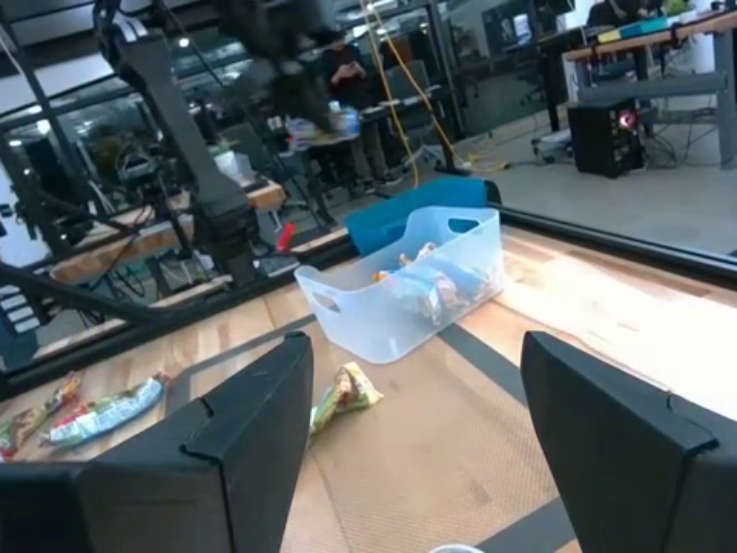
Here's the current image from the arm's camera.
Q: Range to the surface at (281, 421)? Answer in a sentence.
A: Its depth is about 81 mm.
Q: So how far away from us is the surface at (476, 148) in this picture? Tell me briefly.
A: Roughly 5521 mm from the viewpoint.
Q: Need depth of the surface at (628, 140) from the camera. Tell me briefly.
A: Somewhere near 3228 mm.
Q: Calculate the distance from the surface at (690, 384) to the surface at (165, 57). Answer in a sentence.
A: They're about 705 mm apart.
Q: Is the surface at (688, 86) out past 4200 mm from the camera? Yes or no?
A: No
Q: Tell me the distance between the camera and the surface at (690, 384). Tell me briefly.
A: About 321 mm from the camera.
